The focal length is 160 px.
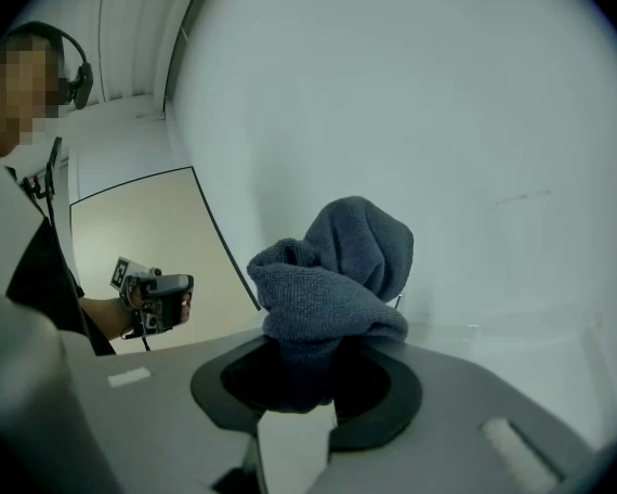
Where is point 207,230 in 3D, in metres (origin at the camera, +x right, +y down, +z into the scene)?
(-0.636, -0.105, 0.936)

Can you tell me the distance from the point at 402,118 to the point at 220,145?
74.4 cm

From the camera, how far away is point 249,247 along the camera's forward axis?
29.49 inches

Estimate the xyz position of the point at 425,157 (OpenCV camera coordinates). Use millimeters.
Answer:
(188, -143, 210)

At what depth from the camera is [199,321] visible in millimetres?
756

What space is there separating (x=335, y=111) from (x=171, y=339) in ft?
3.74

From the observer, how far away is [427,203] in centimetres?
23.5

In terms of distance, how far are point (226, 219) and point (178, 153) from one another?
1.02m

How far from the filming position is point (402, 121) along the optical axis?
20.9cm

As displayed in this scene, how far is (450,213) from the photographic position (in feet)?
0.70

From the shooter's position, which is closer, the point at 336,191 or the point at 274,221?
the point at 336,191

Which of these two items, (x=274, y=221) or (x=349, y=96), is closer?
(x=349, y=96)

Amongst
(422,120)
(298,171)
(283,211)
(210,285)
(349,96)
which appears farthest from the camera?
(210,285)

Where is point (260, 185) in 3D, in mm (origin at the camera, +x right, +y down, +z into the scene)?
(-167, -212, 537)

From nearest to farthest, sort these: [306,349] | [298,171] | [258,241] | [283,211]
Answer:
[306,349]
[298,171]
[283,211]
[258,241]

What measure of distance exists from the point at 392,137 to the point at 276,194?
36.2 cm

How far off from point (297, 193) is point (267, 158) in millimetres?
160

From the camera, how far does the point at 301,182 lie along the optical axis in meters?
0.41

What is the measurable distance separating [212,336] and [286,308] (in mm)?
978

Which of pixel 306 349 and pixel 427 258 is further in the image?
pixel 427 258

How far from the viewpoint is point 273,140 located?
0.42m

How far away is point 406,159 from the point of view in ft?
0.76

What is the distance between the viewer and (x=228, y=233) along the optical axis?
86.1cm
